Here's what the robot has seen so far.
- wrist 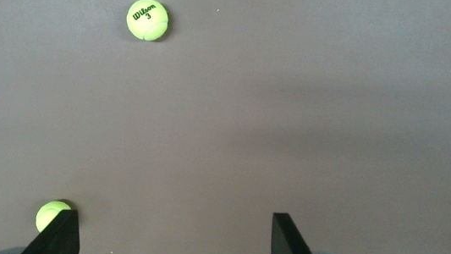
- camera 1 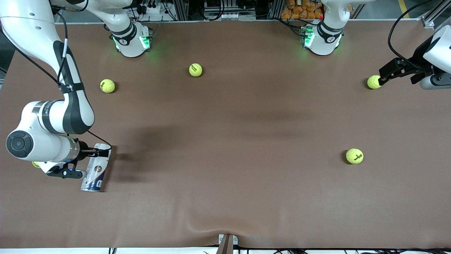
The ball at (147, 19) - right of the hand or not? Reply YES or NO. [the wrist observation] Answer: NO
